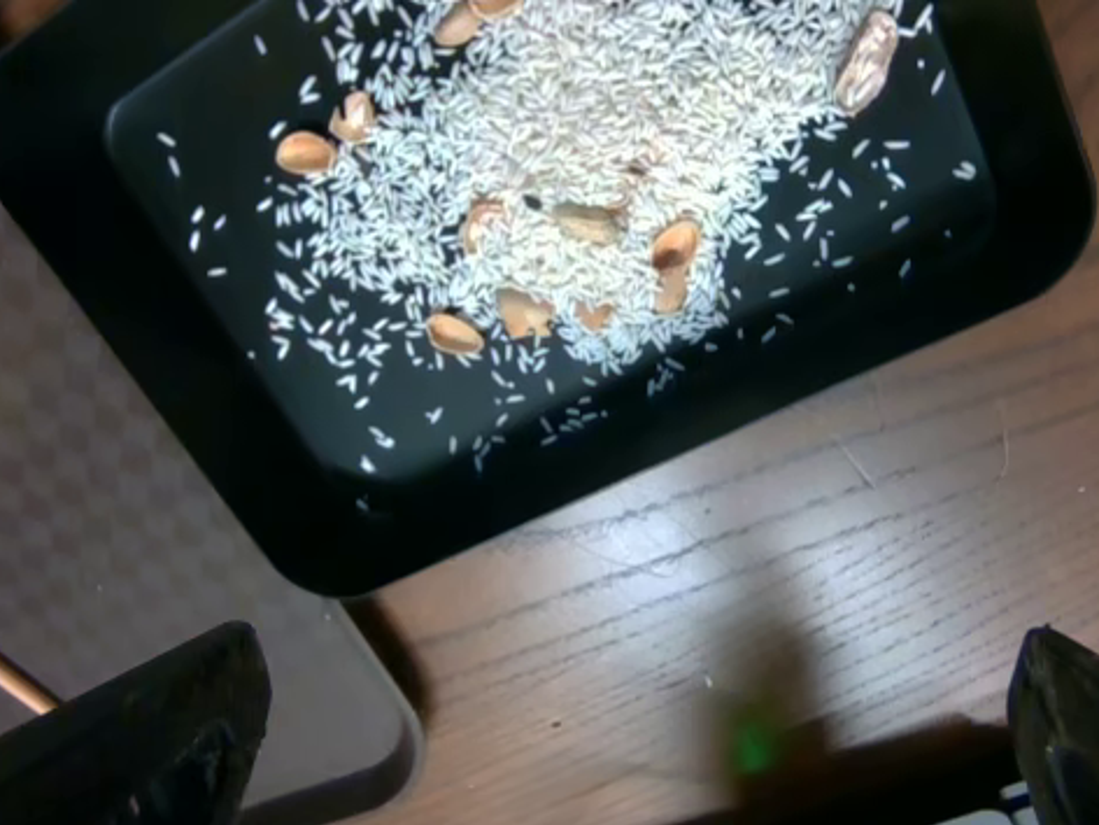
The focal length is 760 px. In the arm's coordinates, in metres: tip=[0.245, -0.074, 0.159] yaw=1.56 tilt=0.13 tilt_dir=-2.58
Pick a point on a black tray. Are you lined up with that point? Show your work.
Black tray: at (348, 527)
Where the gripper would land: (666, 360)
Gap right in the picture: about -0.117 m
Gap up in the picture: about -0.067 m
Picture right, in the arm's axes = (cos(yaw), sin(yaw)) = (cos(1.56), sin(1.56)) = (0.011, 1.000)
Picture up, in the arm's axes = (-sin(yaw), cos(yaw)) = (-1.000, 0.011)
Move = gap right * picture right + gap up * picture up = -0.117 * (0.011, 1.000) + (-0.067) * (-1.000, 0.011) = (0.066, -0.118) m
Target = tip + move = (0.245, -0.074) + (0.066, -0.118) = (0.311, -0.192) m
Length of the move = sqrt(0.066^2 + (-0.118)^2) = 0.135 m
Lined up (within 0.02 m)? 0.135 >= 0.02, so no
